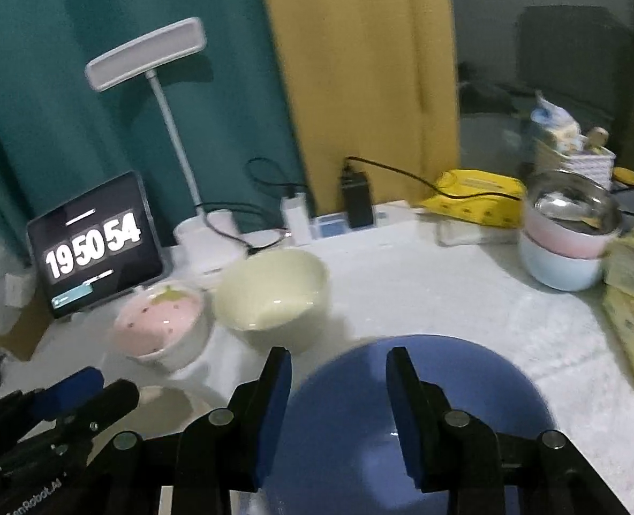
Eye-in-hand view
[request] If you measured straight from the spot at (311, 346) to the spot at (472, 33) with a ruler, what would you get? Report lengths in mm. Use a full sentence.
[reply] The spot at (311, 346) and the spot at (472, 33) are 666 millimetres apart.
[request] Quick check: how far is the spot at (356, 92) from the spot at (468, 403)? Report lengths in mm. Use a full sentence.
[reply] The 3D distance between the spot at (356, 92) and the spot at (468, 403) comes to 359 millimetres.
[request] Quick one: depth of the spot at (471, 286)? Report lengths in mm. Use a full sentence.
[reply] The z-distance from the camera to the spot at (471, 286) is 342 millimetres.
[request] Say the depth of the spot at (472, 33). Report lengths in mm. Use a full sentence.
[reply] The spot at (472, 33) lies at roughly 509 millimetres from the camera.
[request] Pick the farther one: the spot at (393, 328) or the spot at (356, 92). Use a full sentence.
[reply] Of the pair the spot at (393, 328) and the spot at (356, 92), the one farther out is the spot at (356, 92).
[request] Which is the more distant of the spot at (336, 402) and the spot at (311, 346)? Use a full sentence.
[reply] Of the spot at (336, 402) and the spot at (311, 346), the one with the larger depth is the spot at (311, 346).
